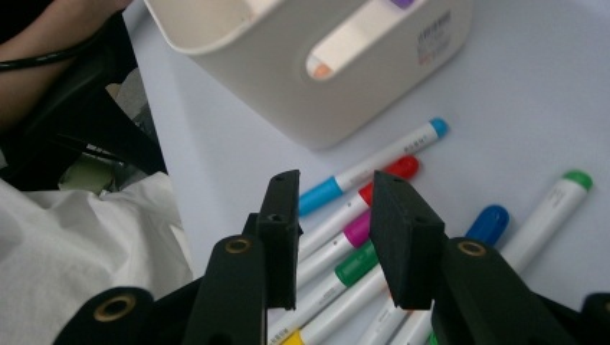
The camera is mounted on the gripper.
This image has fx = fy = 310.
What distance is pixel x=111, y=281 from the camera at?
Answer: 366 millimetres
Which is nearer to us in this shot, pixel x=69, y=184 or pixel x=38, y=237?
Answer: Pixel x=38, y=237
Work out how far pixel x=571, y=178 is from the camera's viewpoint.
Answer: 185 millimetres
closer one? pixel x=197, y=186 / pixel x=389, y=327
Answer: Pixel x=389, y=327
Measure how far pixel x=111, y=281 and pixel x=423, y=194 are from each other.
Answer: 361 millimetres
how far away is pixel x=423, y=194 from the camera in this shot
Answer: 226 millimetres
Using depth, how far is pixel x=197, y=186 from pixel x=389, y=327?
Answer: 221 millimetres
